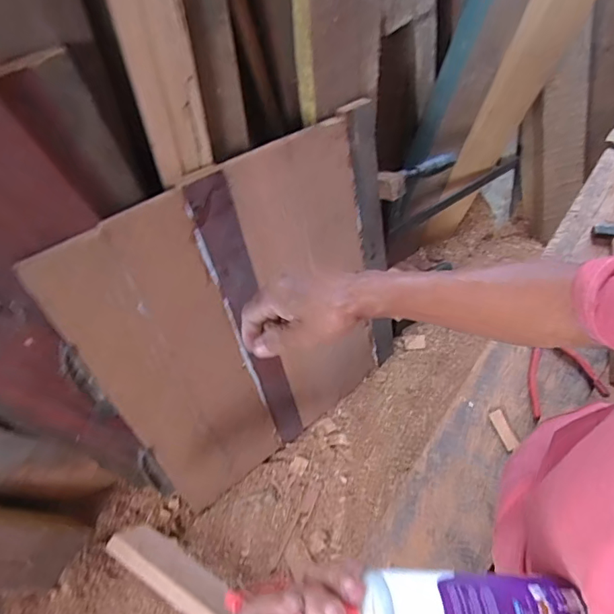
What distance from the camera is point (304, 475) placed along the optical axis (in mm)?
1006

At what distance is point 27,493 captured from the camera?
900 millimetres

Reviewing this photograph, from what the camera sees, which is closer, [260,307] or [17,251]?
[260,307]

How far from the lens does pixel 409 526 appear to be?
0.721 metres

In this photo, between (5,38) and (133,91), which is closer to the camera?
(5,38)

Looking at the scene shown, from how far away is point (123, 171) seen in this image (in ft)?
2.124

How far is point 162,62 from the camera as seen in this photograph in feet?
1.974

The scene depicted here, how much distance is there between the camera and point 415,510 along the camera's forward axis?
2.380ft

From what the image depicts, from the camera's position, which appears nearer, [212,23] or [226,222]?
[212,23]

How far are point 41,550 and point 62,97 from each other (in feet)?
2.603

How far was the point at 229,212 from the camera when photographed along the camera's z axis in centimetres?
73.1

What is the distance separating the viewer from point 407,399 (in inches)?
41.92

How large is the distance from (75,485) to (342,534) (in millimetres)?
542

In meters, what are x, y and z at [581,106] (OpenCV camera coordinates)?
(0.686, -0.494, 1.170)

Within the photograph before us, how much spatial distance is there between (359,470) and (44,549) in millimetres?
619

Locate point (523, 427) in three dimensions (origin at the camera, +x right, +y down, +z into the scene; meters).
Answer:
(0.356, 0.198, 0.735)

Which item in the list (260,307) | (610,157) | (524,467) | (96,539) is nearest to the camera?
(260,307)

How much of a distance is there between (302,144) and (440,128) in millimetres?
500

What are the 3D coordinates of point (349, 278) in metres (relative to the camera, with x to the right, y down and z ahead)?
(0.043, -0.026, 0.458)

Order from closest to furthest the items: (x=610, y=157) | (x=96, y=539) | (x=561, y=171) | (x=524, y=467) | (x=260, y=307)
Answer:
(x=260, y=307) < (x=524, y=467) < (x=610, y=157) < (x=96, y=539) < (x=561, y=171)

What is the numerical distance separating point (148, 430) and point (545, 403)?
2.179 ft

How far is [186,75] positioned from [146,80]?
0.151 ft

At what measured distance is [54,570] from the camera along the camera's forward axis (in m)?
0.937
